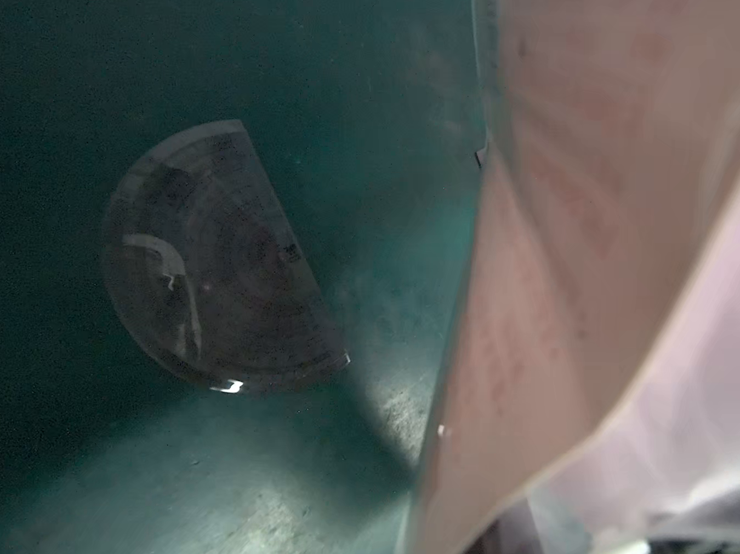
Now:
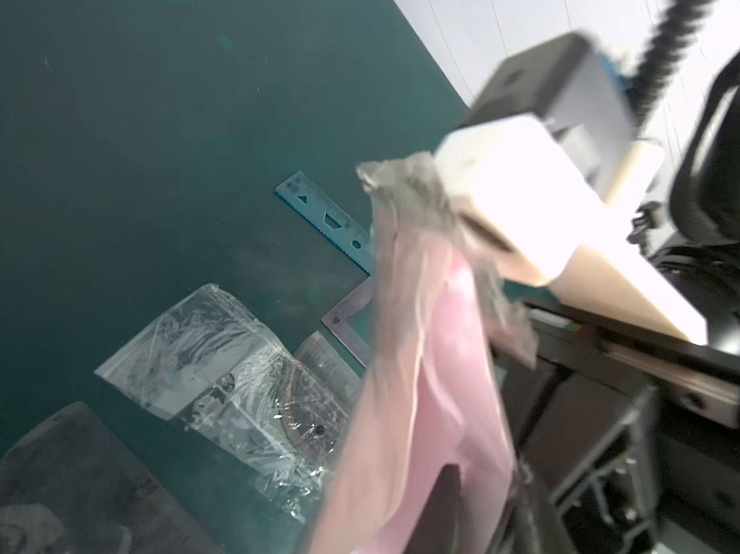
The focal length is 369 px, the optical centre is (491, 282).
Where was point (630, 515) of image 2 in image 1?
moved
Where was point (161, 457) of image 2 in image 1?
[308, 227]
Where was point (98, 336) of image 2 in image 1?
[267, 53]
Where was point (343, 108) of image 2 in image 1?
out of view
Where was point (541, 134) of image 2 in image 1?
moved
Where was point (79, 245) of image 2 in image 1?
out of view
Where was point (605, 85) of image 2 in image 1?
moved
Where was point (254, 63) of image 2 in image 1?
out of view
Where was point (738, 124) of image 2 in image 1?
moved
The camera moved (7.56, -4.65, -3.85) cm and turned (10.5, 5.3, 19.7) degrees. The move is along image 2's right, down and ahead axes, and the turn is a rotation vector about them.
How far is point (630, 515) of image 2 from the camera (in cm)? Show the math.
In image 1: it moved, so can't triangulate
Estimated depth ≈ 11.0 cm
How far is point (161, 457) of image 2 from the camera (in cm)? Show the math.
In image 1: (308, 227)
Lens distortion: small, but non-square pixels can throw off triangulation
Estimated depth ≈ 18.0 cm
